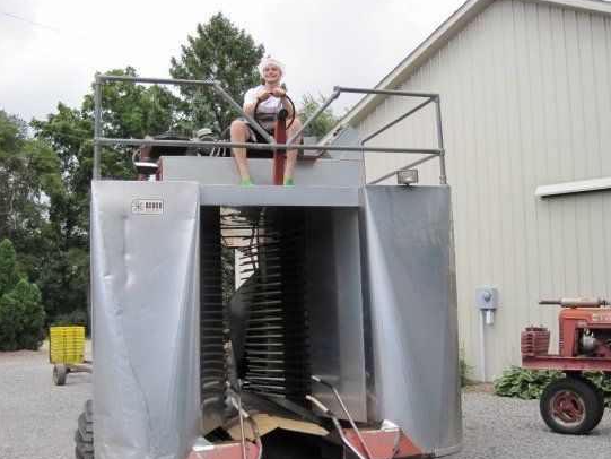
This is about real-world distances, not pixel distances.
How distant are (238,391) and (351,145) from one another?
2434 mm

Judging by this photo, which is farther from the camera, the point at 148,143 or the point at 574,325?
the point at 574,325

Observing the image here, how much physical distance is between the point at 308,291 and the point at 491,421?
3235mm

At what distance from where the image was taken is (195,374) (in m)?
5.31

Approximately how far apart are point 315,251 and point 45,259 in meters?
43.6

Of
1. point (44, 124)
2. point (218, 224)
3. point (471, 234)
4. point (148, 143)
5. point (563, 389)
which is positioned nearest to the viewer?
point (148, 143)

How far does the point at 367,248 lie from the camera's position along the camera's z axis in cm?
584

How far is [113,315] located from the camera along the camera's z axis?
17.0 ft

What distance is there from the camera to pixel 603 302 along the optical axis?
8.19 meters

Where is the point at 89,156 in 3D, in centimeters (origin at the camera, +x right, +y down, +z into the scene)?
(-1118, -377, 4147)

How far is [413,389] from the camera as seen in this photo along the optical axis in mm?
5655

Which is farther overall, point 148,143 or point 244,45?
point 244,45

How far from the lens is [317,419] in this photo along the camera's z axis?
660 cm

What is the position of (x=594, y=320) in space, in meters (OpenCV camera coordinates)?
(2.98, 0.94, 8.14)

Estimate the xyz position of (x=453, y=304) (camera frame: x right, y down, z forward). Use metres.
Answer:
(1.10, 0.56, 5.92)

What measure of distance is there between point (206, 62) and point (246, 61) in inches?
61.8

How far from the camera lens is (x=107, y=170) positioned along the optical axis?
34918 mm

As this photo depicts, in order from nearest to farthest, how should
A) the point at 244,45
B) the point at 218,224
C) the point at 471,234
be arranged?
the point at 218,224 → the point at 471,234 → the point at 244,45

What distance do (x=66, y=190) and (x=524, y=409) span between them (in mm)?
37736

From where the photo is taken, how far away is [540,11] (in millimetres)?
11180

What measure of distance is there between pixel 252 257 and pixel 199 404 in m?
3.23

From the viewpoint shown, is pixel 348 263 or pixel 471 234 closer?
pixel 348 263

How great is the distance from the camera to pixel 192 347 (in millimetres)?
5293
